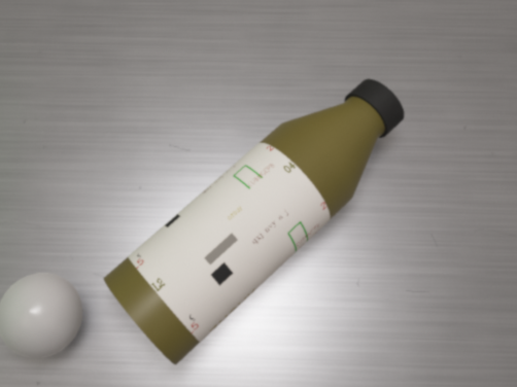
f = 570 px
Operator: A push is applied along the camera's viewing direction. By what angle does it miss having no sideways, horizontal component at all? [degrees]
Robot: 16°
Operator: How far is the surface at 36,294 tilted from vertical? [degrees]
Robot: 65°
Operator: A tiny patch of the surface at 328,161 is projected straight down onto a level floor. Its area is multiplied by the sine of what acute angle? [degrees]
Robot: 73°
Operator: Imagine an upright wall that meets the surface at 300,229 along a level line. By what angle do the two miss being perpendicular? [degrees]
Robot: 54°
